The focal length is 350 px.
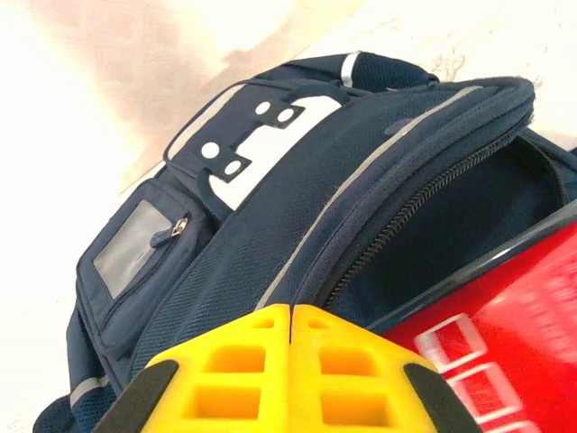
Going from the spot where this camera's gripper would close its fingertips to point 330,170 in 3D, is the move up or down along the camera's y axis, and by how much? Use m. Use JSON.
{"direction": "up", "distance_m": 0.056}

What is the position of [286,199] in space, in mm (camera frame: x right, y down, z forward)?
(-1, -9, 213)

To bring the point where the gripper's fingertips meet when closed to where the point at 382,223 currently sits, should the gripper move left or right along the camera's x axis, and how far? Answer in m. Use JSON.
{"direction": "right", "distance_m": 0.033}

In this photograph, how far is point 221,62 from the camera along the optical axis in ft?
1.408

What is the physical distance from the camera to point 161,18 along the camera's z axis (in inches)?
14.36

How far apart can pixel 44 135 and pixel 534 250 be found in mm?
451

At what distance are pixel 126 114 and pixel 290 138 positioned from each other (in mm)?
256

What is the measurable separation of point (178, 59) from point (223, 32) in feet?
0.199

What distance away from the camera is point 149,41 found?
0.373 m

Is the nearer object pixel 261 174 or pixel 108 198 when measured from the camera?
pixel 261 174

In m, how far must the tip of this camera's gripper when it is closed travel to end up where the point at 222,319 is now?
0.111

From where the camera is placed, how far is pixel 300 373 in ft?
0.202

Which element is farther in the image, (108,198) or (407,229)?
(108,198)

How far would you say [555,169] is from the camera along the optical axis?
0.547 ft

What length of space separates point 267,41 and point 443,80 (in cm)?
21.7

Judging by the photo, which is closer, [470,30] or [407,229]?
[407,229]

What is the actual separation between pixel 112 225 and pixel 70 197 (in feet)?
0.470

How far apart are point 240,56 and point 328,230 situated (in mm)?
374

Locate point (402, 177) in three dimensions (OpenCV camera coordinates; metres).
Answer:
(0.041, -0.013, 0.126)

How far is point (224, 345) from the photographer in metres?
0.071

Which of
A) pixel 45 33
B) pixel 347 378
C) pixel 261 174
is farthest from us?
pixel 45 33

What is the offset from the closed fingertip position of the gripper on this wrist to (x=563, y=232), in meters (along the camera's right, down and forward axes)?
(0.084, -0.024, 0.013)

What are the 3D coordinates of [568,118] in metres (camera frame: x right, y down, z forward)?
(0.237, -0.081, 0.295)

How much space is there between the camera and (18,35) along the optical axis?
317mm

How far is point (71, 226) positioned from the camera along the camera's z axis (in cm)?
47.8

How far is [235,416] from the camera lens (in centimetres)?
6.1

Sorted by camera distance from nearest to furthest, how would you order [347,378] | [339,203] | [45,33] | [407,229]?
[347,378] < [339,203] < [407,229] < [45,33]
